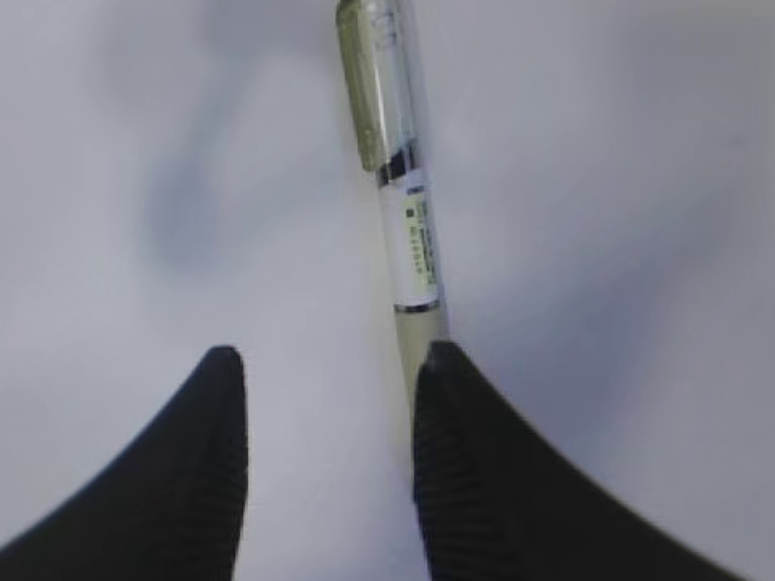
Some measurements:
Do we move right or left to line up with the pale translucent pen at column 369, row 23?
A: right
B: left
A
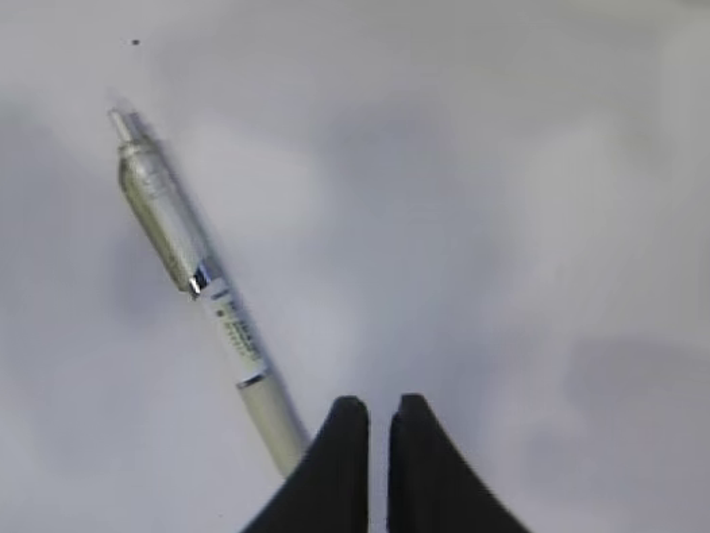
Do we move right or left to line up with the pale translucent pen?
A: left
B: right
A
